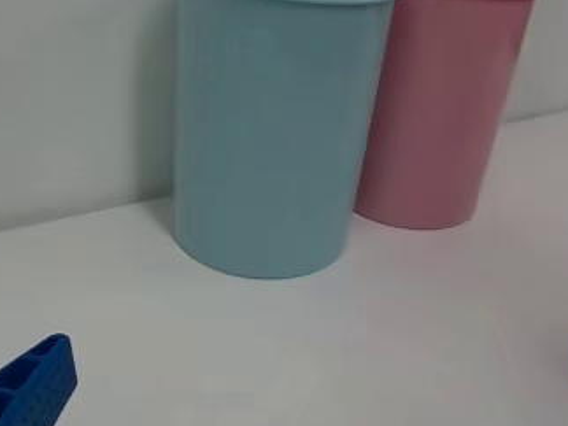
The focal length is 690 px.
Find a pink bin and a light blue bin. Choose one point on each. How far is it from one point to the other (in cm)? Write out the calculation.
Pink bin: pixel (453, 48), depth ≈ 55.2 cm
Light blue bin: pixel (276, 83), depth ≈ 45.7 cm
Difference across the image ≈ 13.9 cm
Depth difference = 55.2 − 45.7 = 9.5 cm
Straight-line distance = √(difference across the image² + depth difference²) = √(13.9² + 9.5²) = 16.8 cm
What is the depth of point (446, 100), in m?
0.572
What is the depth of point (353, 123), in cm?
49.9
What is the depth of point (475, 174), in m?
0.622
